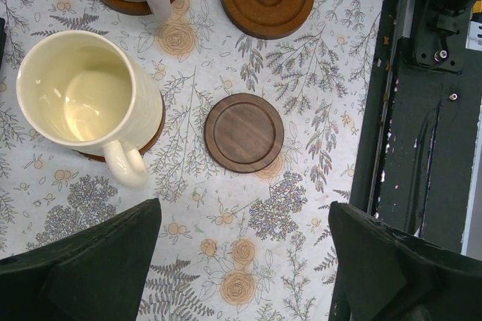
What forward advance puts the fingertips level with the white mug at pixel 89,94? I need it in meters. Approx. 0.177 m
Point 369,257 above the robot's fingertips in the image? No
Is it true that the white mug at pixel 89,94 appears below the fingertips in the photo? No
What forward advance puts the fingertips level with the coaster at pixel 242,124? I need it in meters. Approx. 0.179 m
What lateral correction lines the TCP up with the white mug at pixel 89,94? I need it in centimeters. 16.2 cm to the left
